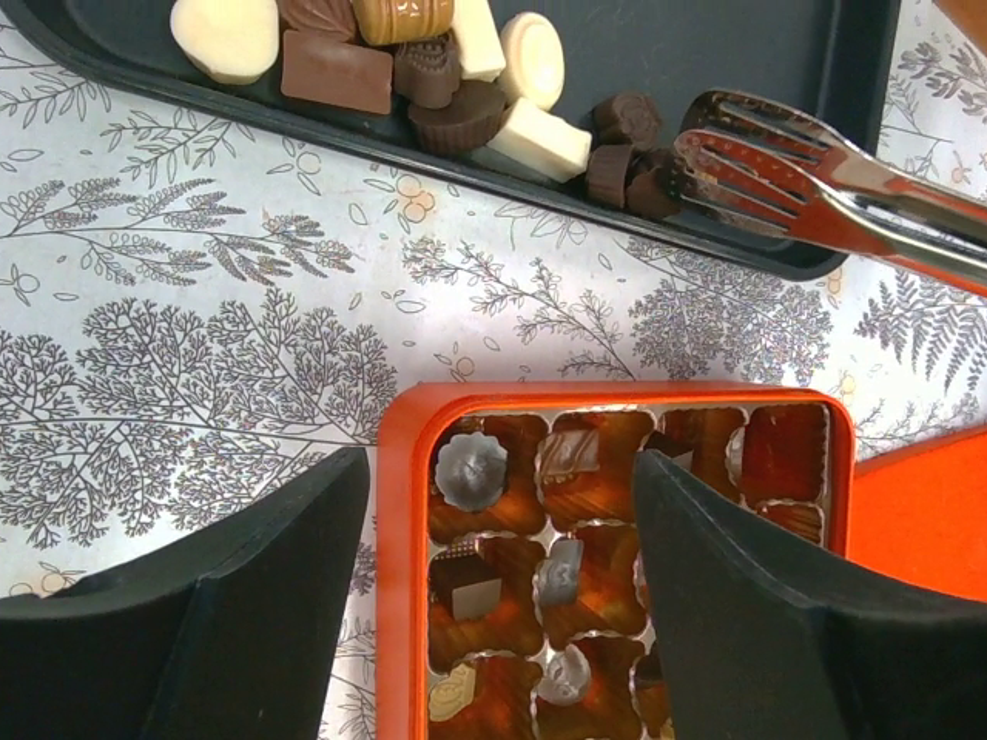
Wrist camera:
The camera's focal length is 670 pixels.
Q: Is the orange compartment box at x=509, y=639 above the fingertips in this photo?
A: No.
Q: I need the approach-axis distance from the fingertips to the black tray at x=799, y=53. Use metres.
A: 0.242 metres ahead.
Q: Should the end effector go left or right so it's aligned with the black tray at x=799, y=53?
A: Right for the black tray at x=799, y=53.
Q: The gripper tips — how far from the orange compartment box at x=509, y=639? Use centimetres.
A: The gap is 12.0 centimetres.
